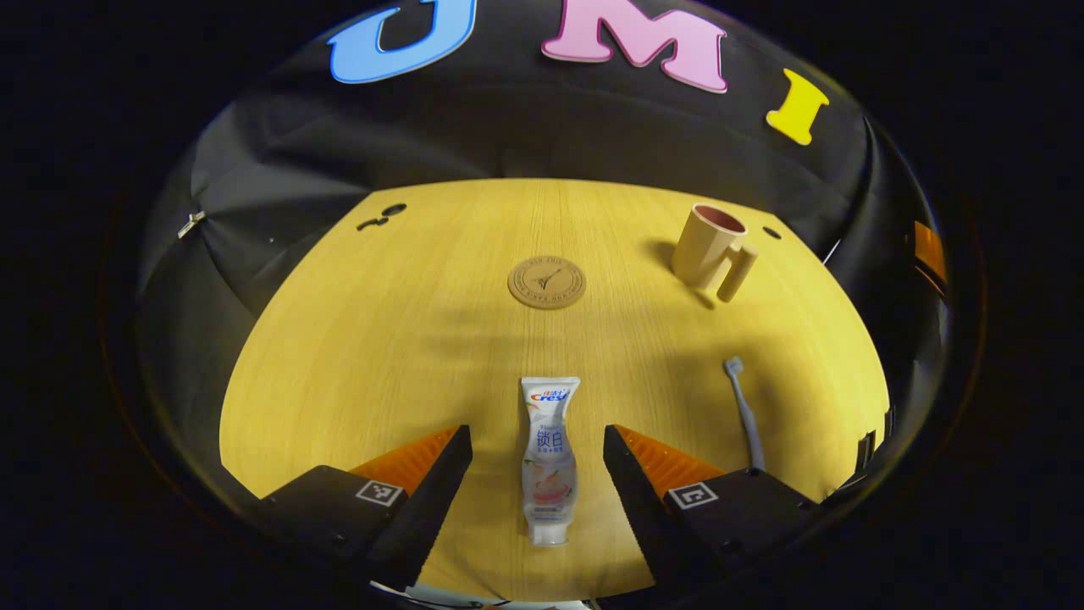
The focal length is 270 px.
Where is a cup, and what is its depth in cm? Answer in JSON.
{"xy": [707, 250], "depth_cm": 26.9}
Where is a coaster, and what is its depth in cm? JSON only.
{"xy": [547, 282], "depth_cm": 31.6}
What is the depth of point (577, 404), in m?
0.214
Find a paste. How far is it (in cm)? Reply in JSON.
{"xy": [549, 462], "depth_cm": 15.7}
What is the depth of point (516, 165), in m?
0.513
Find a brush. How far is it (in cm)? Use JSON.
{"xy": [743, 407], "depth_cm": 19.8}
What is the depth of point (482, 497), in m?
0.154
